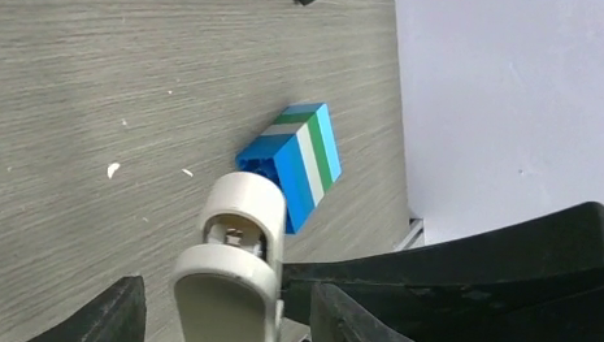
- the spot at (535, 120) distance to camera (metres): 0.726
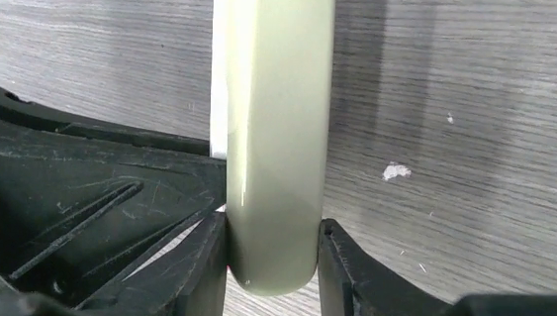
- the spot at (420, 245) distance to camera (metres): 0.156
